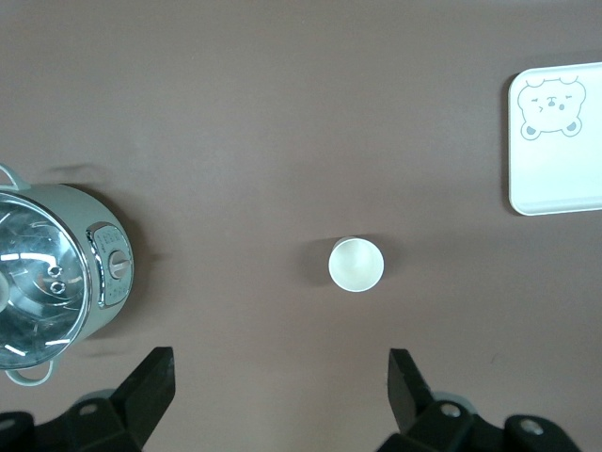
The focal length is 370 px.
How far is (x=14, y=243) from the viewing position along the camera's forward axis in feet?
1.72

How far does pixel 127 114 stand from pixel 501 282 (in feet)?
2.17

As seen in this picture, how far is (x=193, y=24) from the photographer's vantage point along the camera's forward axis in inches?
21.50

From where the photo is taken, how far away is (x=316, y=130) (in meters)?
0.57

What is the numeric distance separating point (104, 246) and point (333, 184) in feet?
1.13

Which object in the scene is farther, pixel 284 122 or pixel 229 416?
pixel 229 416

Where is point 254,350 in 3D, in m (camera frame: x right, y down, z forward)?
(-0.085, 0.206, 0.623)

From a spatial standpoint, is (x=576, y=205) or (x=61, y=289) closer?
(x=61, y=289)

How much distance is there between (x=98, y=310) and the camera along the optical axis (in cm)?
50.4

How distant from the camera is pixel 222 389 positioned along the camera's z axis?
63.4cm

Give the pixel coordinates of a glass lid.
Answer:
(55, 273)

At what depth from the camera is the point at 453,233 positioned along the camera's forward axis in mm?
588

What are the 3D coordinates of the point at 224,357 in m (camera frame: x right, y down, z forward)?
(-0.137, 0.219, 0.625)

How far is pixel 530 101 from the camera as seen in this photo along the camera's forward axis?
0.55m

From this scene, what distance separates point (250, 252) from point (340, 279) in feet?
0.51

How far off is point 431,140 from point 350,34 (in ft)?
0.67

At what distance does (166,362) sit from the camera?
142 mm

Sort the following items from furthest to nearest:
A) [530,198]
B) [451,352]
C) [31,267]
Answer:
[451,352] → [530,198] → [31,267]
